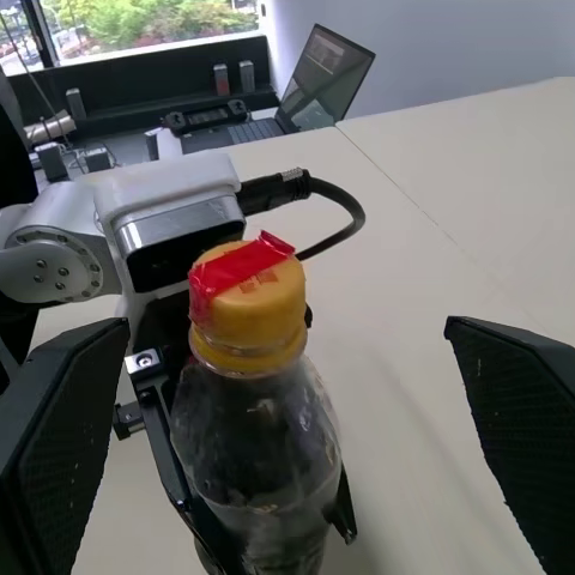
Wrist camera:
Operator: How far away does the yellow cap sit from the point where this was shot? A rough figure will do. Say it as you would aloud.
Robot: one hundred two millimetres
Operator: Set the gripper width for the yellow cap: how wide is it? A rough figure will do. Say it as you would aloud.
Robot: twenty-nine millimetres
